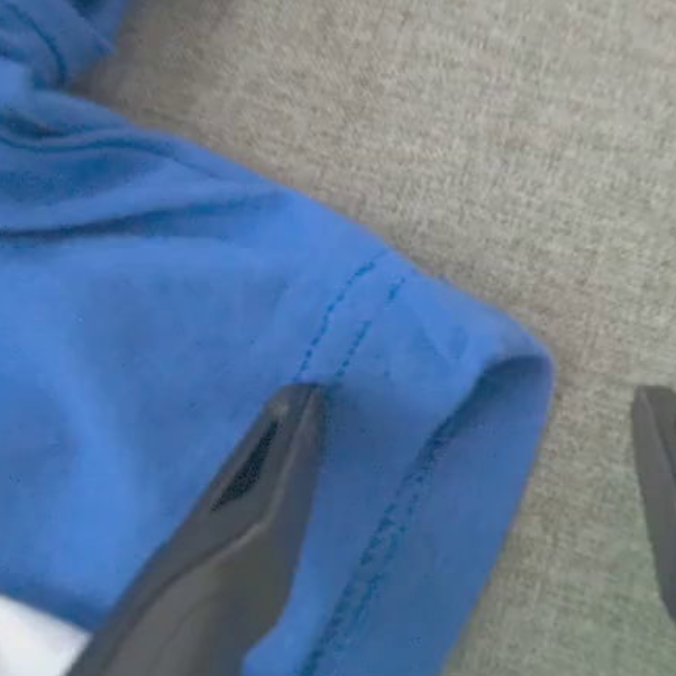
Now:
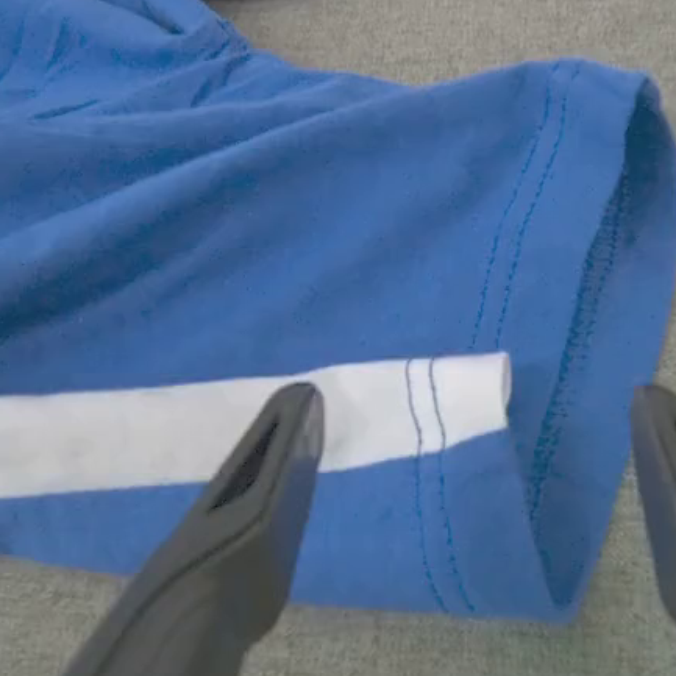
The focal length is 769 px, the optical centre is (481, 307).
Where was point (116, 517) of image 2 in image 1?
hidden
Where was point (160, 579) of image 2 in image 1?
on the gripper
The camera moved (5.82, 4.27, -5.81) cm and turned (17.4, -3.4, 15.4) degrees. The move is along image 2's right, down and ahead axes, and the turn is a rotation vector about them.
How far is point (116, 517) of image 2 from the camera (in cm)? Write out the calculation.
Match in image 1: hidden, so can't triangulate
Depth ≈ 14.8 cm
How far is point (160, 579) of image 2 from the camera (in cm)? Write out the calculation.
Match in image 1: it moves with the camera, so can't triangulate
Depth ≈ 7.4 cm
